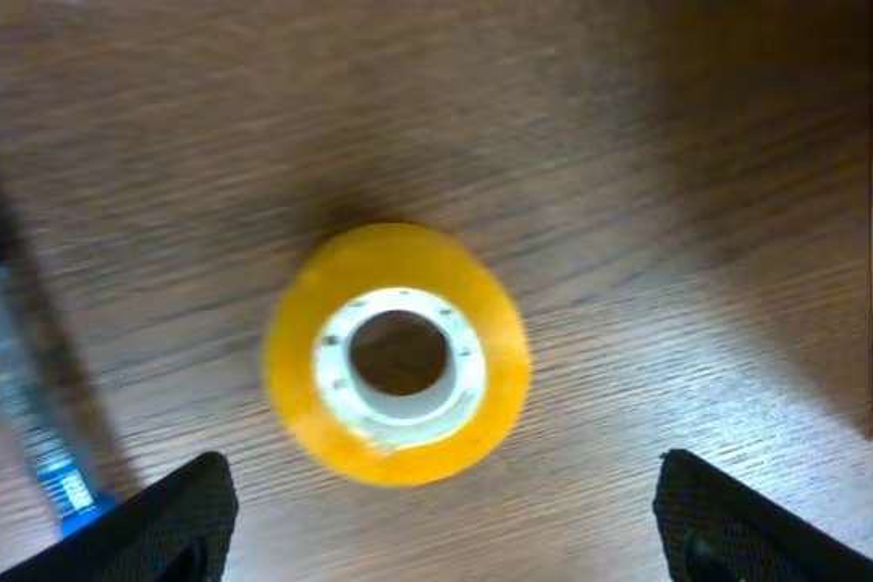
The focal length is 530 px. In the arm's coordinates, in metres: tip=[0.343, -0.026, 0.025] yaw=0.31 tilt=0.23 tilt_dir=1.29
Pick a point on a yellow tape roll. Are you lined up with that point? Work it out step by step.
Yellow tape roll: pixel (398, 356)
Where the gripper would land: (436, 428)
Gap right in the image ≈ -0.007 m
Gap up in the image ≈ 0.010 m
Image right, in the arm's axes = (cos(yaw), sin(yaw)) = (cos(0.31), sin(0.31)) = (0.952, 0.305)
Image up, in the arm's axes = (-sin(yaw), cos(yaw)) = (-0.305, 0.952)
Move = gap right × image right + gap up × image up = -0.007 × (0.952, 0.305) + 0.010 × (-0.305, 0.952) = (-0.010, 0.007) m
Target = tip + move = (0.343, -0.026) + (-0.010, 0.007) = (0.333, -0.019) m
Length of the move = √((-0.010)² + 0.007²) = 0.012 m
Lined up (within 0.02 m)? 0.012 < 0.02, so yes
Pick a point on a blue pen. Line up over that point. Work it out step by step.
Blue pen: pixel (7, 380)
Where the gripper would land: (436, 428)
Gap right in the image ≈ -0.087 m
Gap up in the image ≈ 0.011 m
Image right, in the arm's axes = (cos(yaw), sin(yaw)) = (cos(0.31), sin(0.31)) = (0.952, 0.305)
Image up, in the arm's axes = (-sin(yaw), cos(yaw)) = (-0.305, 0.952)
Move = gap right × image right + gap up × image up = -0.087 × (0.952, 0.305) + 0.011 × (-0.305, 0.952) = (-0.086, -0.016) m
Target = tip + move = (0.343, -0.026) + (-0.086, -0.016) = (0.257, -0.042) m
Length of the move = √((-0.086)² + (-0.016)²) = 0.087 m
Lined up before the move (within 0.02 m)? 0.087 ≥ 0.02, so no
